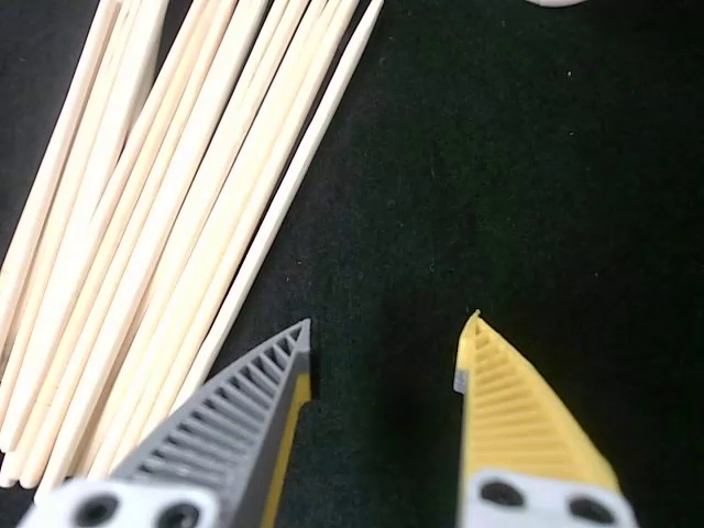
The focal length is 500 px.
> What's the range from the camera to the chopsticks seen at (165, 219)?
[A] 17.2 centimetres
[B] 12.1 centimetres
A
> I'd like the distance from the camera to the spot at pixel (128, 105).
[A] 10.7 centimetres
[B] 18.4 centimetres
B
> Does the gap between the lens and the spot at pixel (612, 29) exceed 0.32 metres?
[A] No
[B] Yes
A
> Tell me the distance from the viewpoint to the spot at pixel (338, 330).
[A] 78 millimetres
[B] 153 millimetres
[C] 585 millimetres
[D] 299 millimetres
B
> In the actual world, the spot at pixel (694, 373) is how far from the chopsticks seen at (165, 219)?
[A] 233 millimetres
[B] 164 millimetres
B
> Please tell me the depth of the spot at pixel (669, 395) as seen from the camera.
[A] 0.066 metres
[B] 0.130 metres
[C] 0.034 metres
B
